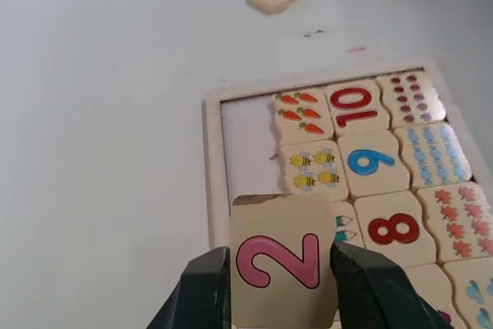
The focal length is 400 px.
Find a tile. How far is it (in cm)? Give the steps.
Position in the image: (376, 170)
Edges: (345, 168), (399, 158)
Size in the image = √((399 - 345)² + (168 - 158)²) = 55 px
Real size ≈ 2.6 cm
Depth = focal length · real size / size in the image = 400 · 2.6 / 55 = 18.9 cm
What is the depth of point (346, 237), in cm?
17.0
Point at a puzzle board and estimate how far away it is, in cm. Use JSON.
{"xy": [424, 140], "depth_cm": 19.0}
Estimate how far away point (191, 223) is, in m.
0.186
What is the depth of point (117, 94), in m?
0.236
